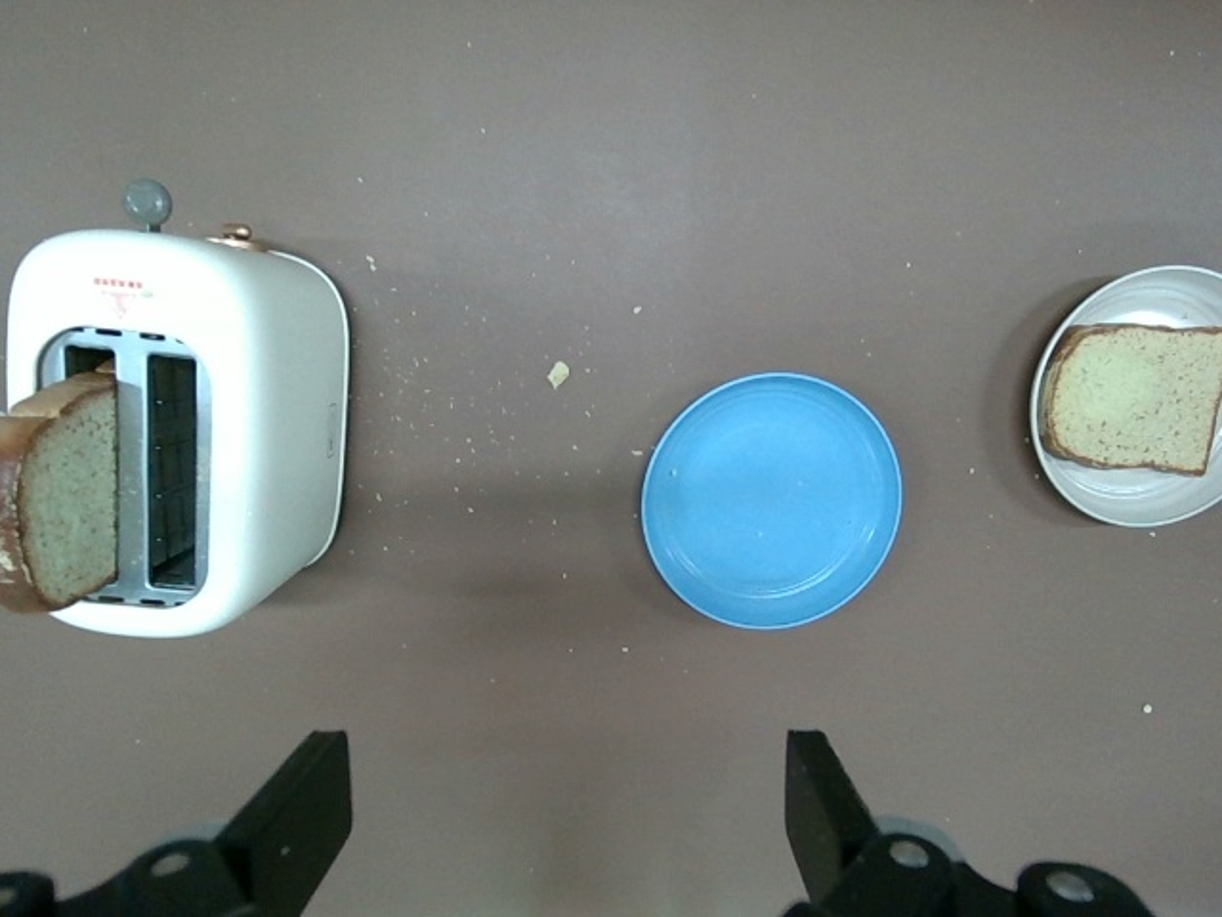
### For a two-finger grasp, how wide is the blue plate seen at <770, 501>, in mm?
197

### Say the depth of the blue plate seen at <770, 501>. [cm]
57.5

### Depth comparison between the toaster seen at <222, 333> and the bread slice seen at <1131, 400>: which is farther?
bread slice

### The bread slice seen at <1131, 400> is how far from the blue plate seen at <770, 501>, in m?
0.283

